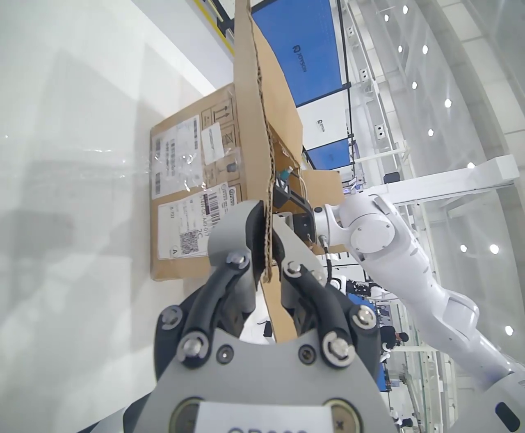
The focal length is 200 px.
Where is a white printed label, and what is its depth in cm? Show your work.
Position in the image: (186, 221)
Endpoints: (194, 193), (199, 255)
Span in the image = √((199 - 194)² + (255 - 193)²) = 62 px
Real span ≈ 7.5 cm
Depth = focal length · real span / span in the image = 200 · 7.5 / 62 = 24.2 cm
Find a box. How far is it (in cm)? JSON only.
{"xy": [217, 153], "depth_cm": 22.9}
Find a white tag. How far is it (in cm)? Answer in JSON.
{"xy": [212, 137], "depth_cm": 23.7}
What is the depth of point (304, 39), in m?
2.044
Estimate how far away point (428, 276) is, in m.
0.335
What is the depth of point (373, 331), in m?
0.066
